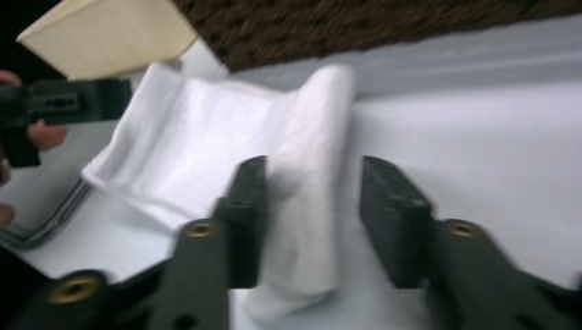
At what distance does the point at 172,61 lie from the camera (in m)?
0.300

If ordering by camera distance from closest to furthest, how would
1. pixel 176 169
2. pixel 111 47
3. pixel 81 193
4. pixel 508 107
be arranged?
pixel 508 107, pixel 176 169, pixel 81 193, pixel 111 47

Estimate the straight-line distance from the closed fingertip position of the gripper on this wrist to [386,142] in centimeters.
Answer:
3.9

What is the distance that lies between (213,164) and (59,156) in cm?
22.5

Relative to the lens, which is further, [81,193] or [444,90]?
[81,193]

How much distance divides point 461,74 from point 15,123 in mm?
215

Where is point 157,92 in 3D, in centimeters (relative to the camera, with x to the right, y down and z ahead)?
(-7.4, -4.0, 16.6)

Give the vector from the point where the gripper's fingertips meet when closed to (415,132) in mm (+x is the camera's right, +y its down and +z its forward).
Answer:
(43, -20, 12)

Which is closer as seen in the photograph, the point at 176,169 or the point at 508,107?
the point at 508,107

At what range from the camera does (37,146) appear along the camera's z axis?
18.6 cm

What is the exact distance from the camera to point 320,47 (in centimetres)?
18.1

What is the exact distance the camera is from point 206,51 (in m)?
0.283

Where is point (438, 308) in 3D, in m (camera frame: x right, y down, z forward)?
(0.032, 0.031, 0.063)

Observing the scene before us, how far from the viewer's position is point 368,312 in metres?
0.092

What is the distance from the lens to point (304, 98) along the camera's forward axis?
0.117m

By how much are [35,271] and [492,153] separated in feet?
0.856

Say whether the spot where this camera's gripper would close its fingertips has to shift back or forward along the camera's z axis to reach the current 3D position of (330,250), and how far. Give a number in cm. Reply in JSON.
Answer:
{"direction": "back", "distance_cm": 2.7}

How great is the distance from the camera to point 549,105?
0.106m

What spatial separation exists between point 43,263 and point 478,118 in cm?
25.4

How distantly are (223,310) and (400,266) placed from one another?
0.142ft

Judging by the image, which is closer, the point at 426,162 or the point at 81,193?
the point at 426,162

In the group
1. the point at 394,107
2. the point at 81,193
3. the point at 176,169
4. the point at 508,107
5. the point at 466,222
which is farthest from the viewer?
the point at 81,193

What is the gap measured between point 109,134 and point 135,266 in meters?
0.162

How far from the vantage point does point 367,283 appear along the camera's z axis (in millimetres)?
97

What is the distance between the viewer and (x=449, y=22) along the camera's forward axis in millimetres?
143

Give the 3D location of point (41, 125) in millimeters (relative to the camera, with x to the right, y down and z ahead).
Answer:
(-152, -24, 181)

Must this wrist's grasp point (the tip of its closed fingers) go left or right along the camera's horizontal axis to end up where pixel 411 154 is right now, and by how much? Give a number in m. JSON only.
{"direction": "right", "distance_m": 0.039}
